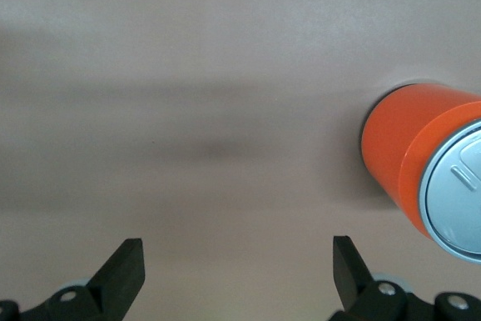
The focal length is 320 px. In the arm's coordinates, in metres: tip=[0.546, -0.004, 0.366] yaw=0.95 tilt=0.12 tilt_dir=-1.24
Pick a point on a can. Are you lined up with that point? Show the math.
Can: pixel (443, 147)
Going straight down, the gripper lands at: (267, 111)
Offset right in the picture: about 0.184 m
Offset up in the picture: about 0.001 m
Picture right, in the arm's axes = (cos(yaw), sin(yaw)) = (cos(0.95), sin(0.95)) = (0.582, 0.813)
Picture up, in the arm's axes = (-sin(yaw), cos(yaw)) = (-0.813, 0.582)
Move = offset right * picture right + offset up * picture up = 0.184 * (0.582, 0.813) + 0.001 * (-0.813, 0.582) = (0.106, 0.150) m
New position = tip + move = (0.546, -0.004) + (0.106, 0.150) = (0.652, 0.146) m
Length of the move = sqrt(0.106^2 + 0.150^2) = 0.184 m
Lined up (within 0.02 m)? 0.184 >= 0.02, so no
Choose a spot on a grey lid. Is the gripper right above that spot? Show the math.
Grey lid: pixel (471, 191)
Going straight down, the gripper lands at: (267, 111)
Offset right in the picture: about 0.217 m
Offset up in the picture: about -0.046 m
Picture right, in the arm's axes = (cos(yaw), sin(yaw)) = (cos(0.95), sin(0.95)) = (0.582, 0.813)
Picture up, in the arm's axes = (-sin(yaw), cos(yaw)) = (-0.813, 0.582)
Move = offset right * picture right + offset up * picture up = 0.217 * (0.582, 0.813) + (-0.046) * (-0.813, 0.582) = (0.164, 0.150) m
New position = tip + move = (0.546, -0.004) + (0.164, 0.150) = (0.710, 0.146) m
Length of the move = sqrt(0.164^2 + 0.150^2) = 0.222 m
Lined up (within 0.02 m)? 0.222 >= 0.02, so no
